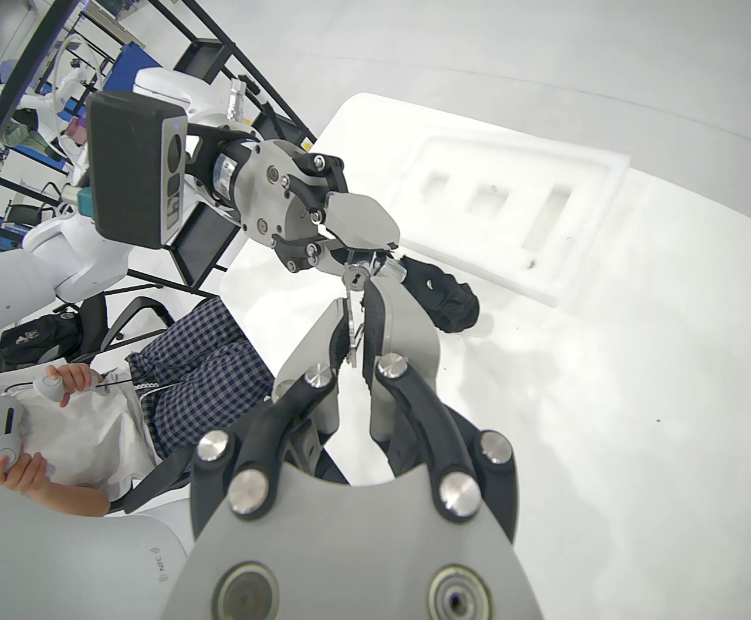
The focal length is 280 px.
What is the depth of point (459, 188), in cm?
42.9
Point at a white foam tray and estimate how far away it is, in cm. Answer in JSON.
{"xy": [512, 209], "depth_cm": 38.3}
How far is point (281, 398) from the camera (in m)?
0.08
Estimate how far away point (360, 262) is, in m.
0.17
